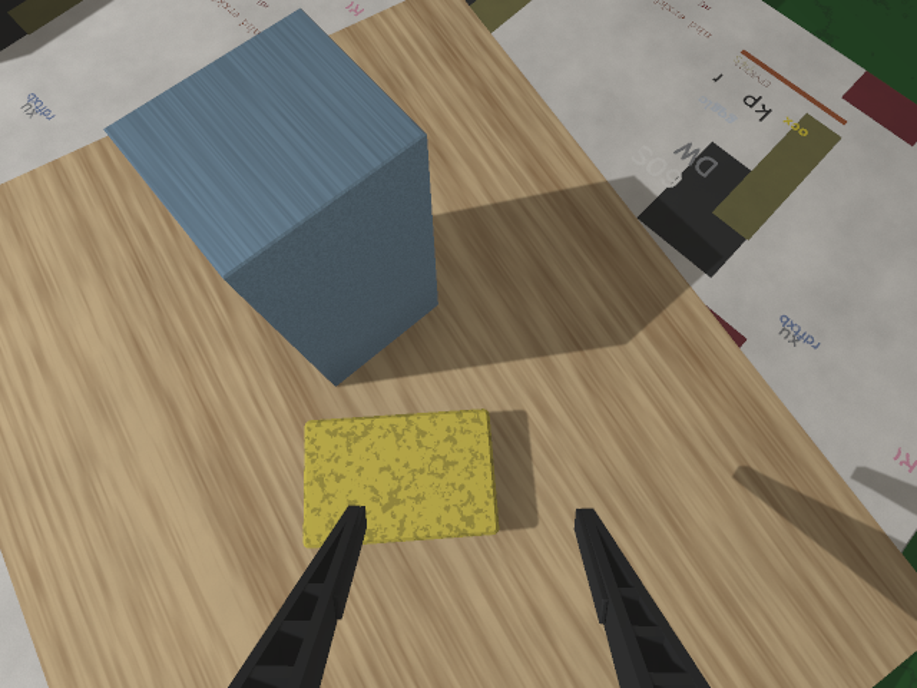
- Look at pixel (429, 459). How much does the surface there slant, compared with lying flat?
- About 0°
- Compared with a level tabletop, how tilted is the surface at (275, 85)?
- About 0°
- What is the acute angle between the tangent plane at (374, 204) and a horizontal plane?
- About 90°
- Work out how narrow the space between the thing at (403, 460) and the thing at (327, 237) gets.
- About 2 centimeters
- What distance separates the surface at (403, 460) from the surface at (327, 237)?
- About 15 centimeters
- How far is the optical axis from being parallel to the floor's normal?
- About 16°
